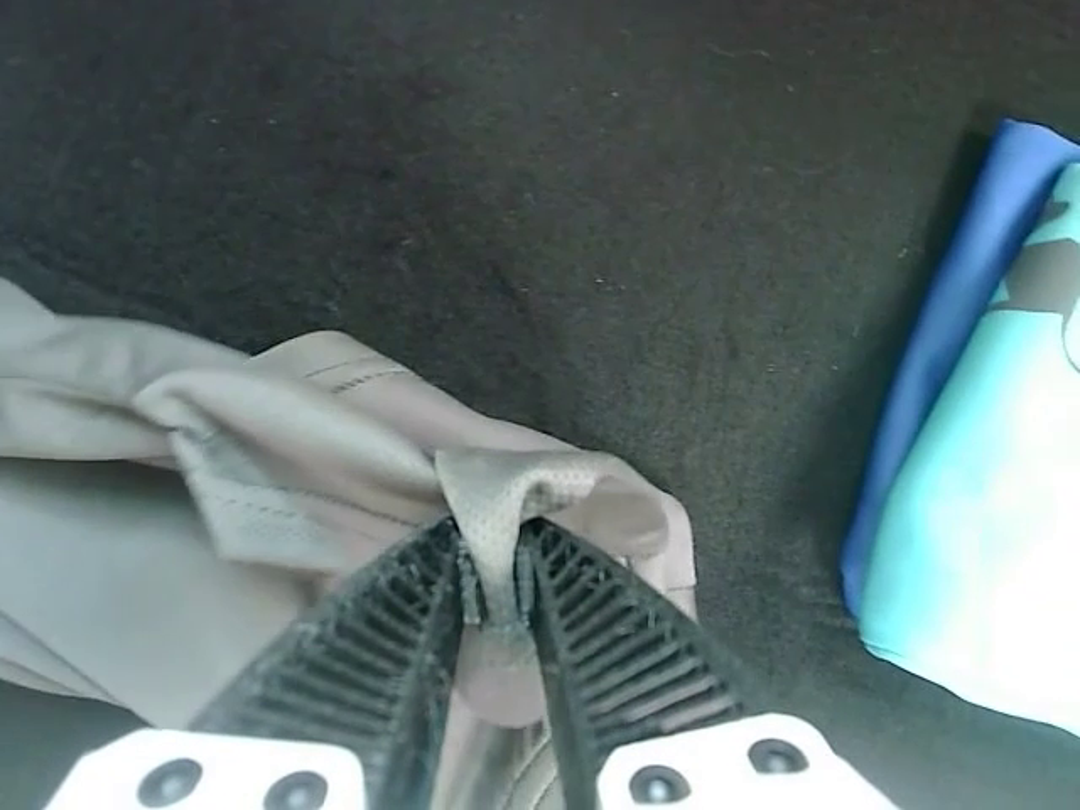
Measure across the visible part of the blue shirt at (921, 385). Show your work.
True size ≈ 14.0 cm
Endpoints: (840, 555), (1047, 126)
Size in the image = √((1047 − 840)² + (555 − 126)²) = 476 px
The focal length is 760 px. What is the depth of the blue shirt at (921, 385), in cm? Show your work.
Distance from the camera = focal length × true size / size in the image = 760 × 14.0 / 476 = 22.4 cm
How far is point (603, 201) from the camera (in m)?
0.23
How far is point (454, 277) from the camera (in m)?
0.23
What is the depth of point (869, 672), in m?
0.24
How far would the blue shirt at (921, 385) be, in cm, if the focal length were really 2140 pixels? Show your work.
Distance from the camera = focal length × true size / size in the image = 2140 × 14.0 / 476 = 62.9 cm
